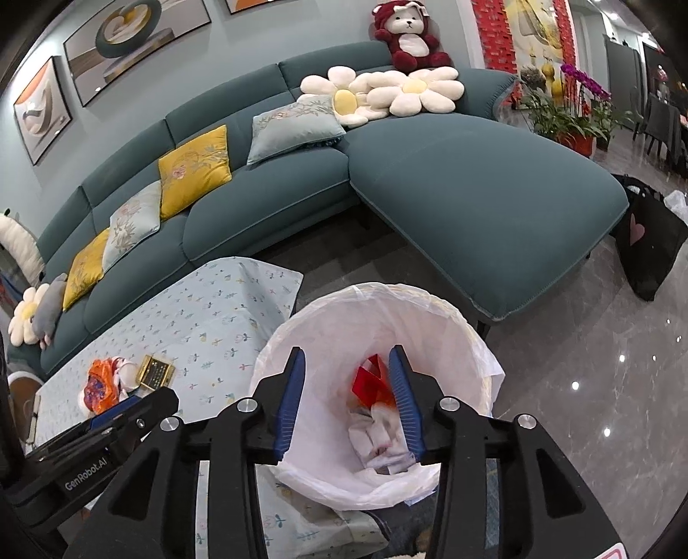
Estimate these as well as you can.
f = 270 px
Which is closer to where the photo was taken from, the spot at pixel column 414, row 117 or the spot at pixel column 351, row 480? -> the spot at pixel column 351, row 480
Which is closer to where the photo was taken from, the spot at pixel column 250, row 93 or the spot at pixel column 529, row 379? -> the spot at pixel column 529, row 379
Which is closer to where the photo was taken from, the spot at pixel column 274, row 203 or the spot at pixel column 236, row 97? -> the spot at pixel column 274, row 203
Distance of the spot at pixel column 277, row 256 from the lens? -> 122.2 centimeters
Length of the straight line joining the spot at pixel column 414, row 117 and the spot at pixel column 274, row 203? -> 72.2 centimeters
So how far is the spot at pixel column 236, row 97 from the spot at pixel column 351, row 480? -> 160.6 centimeters
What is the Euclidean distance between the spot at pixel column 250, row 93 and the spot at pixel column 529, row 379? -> 173.1 centimeters
